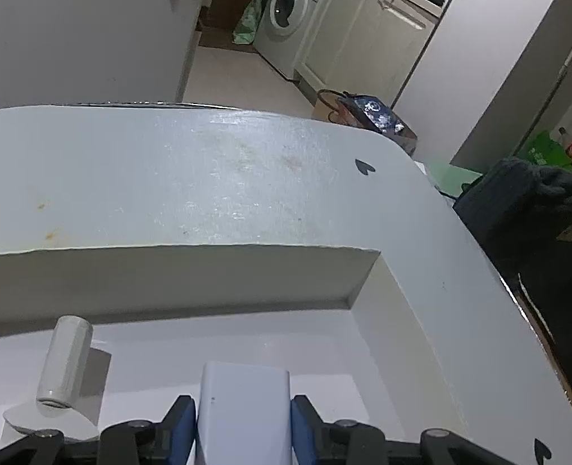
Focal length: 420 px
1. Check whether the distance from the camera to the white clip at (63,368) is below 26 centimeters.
Yes
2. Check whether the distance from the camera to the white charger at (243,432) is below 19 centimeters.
Yes
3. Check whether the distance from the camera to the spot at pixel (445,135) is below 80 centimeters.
No
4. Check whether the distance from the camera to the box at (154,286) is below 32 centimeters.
Yes
